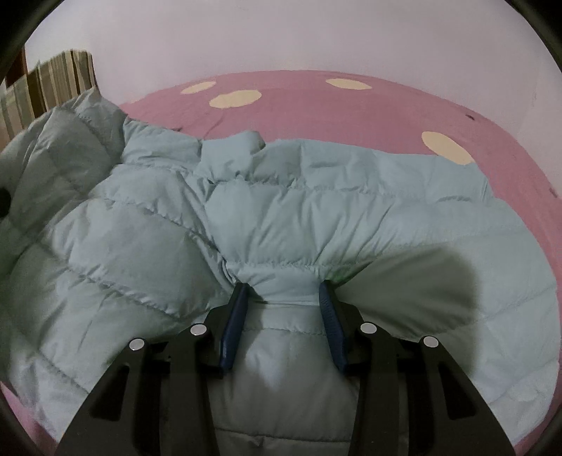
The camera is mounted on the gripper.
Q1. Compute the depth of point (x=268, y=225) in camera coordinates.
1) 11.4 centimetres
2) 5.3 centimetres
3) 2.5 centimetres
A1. 1

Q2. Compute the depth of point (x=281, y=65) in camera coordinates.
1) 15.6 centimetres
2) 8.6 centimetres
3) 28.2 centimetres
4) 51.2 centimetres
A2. 4

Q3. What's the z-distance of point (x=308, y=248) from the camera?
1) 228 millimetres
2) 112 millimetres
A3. 2

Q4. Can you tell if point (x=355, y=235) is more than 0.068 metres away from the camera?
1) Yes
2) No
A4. 1

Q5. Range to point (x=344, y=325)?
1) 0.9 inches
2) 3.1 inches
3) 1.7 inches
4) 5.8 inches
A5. 2

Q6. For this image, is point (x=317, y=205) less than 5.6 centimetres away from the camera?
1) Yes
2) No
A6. 2

